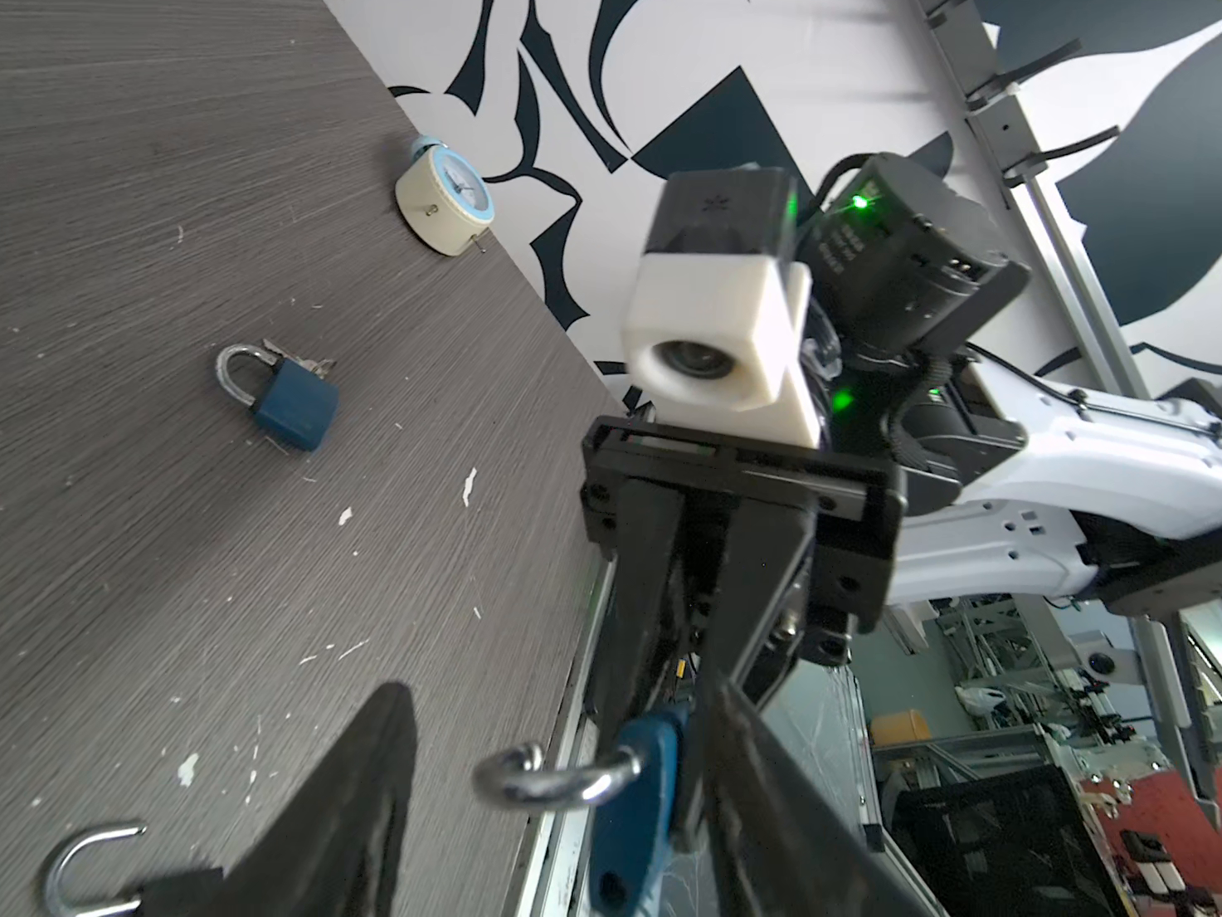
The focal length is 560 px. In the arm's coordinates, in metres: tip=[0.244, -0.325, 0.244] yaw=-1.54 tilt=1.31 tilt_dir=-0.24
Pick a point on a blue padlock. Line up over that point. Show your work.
Blue padlock: pixel (294, 407)
Spot straight below the gripper: (115, 841)
Error right in the picture ≈ 0.002 m
Error up in the picture ≈ 0.195 m
Picture right, in the arm's axes = (cos(yaw), sin(yaw)) = (cos(-1.54), sin(-1.54)) = (0.031, -1.000)
Picture up, in the arm's axes = (-sin(yaw), cos(yaw)) = (1.000, 0.031)
Move = error right · picture right + error up · picture up = 0.002 · (0.031, -1.000) + 0.195 · (1.000, 0.031) = (0.195, 0.004) m
New position = tip + move = (0.244, -0.325) + (0.195, 0.004) = (0.439, -0.321) m
Distance to move = √(0.195² + 0.004²) = 0.195 m
Lined up to begin with (within 0.02 m)? 0.195 ≥ 0.02, so no
